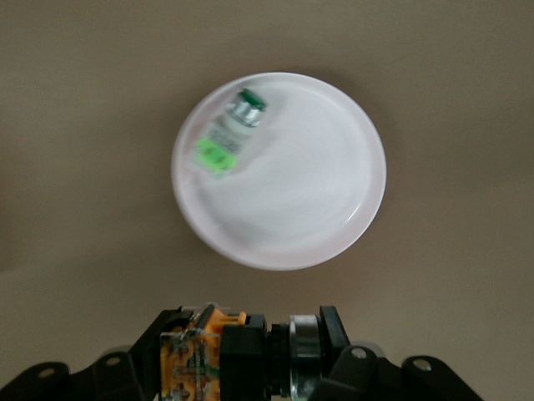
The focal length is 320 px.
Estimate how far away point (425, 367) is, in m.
0.10
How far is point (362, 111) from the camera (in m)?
0.26
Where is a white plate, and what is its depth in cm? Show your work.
Position in the image: (303, 192)
Endpoints: (172, 171), (385, 171)
Size in the image = 385 - 172 = 213 px
True size ≈ 18.7 cm
Distance = focal length × true size / size in the image = 320 × 18.7 / 213 = 28.1 cm
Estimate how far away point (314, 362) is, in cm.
12.1
